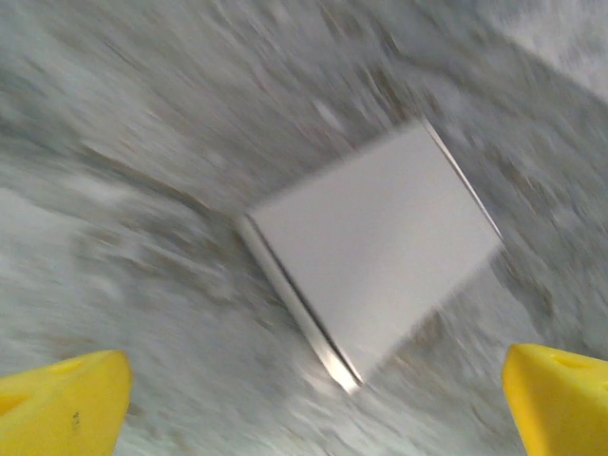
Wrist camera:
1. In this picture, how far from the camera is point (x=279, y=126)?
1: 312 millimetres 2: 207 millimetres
1
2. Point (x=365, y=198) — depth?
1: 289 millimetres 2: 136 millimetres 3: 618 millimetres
1
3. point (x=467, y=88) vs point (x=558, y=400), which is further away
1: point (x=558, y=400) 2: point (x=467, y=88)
2
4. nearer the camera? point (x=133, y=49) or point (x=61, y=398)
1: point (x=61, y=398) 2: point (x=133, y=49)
1
